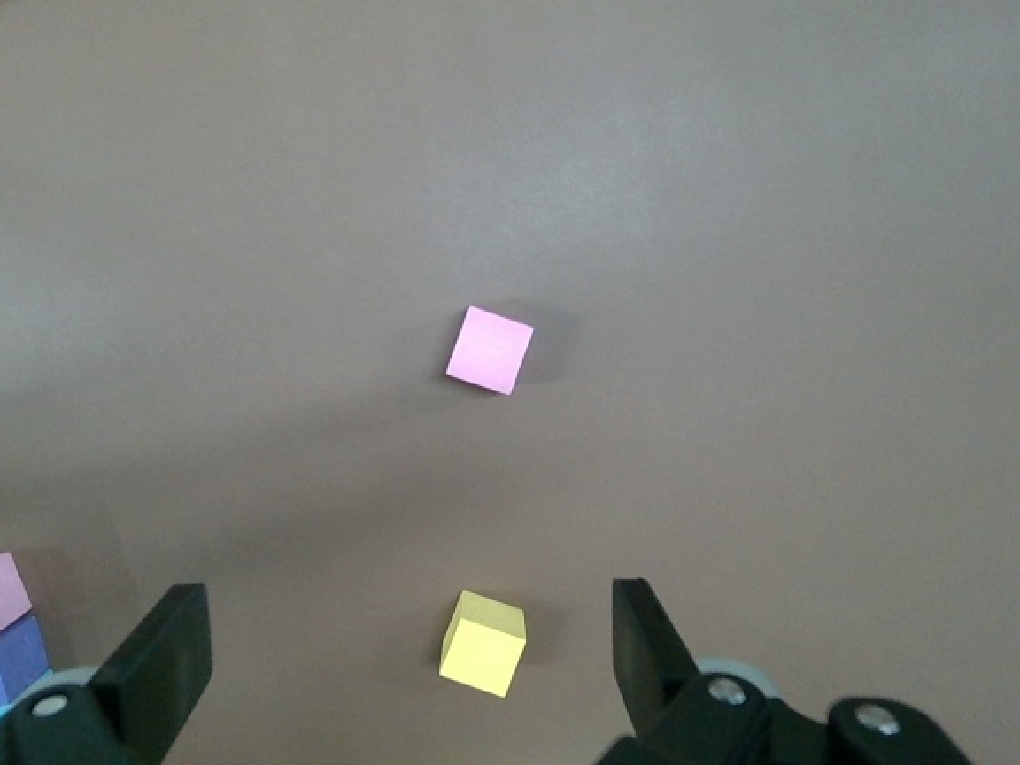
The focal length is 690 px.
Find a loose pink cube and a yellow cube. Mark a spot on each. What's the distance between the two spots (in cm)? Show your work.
Loose pink cube: at (491, 347), depth ≈ 59.2 cm
Yellow cube: at (486, 645), depth ≈ 61.5 cm
Difference across the image ≈ 26.8 cm
Depth difference = 61.5 − 59.2 = 2.3 cm
Total distance = √(difference across the image² + depth difference²) = √(26.8² + 2.3²) = 26.9 cm
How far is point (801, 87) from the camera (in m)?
0.62
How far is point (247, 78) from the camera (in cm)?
63.4
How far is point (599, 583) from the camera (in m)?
0.67
